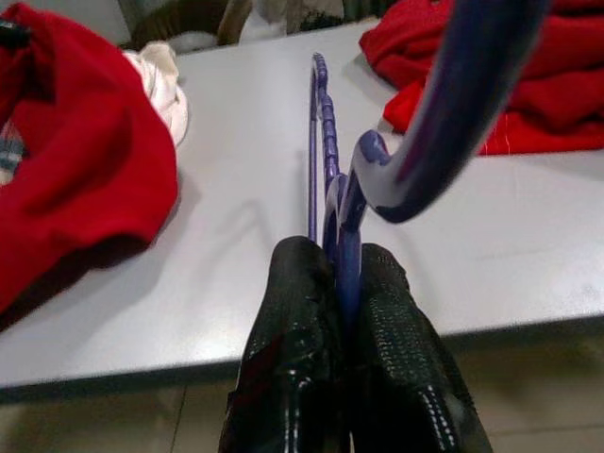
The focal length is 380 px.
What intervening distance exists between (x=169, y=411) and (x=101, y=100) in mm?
841

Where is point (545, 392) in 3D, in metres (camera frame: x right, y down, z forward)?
(0.543, 0.372, 0.831)

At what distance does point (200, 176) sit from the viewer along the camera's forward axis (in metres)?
0.315

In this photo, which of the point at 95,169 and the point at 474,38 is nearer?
the point at 474,38

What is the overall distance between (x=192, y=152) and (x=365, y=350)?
32.9cm

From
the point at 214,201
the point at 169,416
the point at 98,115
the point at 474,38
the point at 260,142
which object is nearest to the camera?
the point at 474,38

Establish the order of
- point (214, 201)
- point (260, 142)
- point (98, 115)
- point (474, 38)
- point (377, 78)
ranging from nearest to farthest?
point (474, 38) < point (98, 115) < point (214, 201) < point (260, 142) < point (377, 78)

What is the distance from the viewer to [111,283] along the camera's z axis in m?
0.221

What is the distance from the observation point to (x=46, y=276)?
23.4cm

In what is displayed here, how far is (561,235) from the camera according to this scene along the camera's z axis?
199 millimetres

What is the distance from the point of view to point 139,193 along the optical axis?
237mm

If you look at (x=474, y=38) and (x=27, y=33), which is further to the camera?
(x=27, y=33)

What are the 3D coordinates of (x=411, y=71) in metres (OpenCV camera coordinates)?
(0.107, -0.150, 0.366)

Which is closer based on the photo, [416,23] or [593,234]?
[593,234]

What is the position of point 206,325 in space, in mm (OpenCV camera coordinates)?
(-48, 51, 189)

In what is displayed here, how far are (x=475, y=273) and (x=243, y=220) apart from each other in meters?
0.145

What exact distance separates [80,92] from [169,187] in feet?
0.252

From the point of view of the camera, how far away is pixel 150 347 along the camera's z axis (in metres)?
0.183

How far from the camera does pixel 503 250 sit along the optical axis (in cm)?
19.7

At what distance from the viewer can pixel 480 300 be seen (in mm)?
174

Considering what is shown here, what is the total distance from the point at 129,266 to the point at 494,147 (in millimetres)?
265

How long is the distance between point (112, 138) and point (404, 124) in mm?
222

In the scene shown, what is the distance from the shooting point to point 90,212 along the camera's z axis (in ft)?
0.681
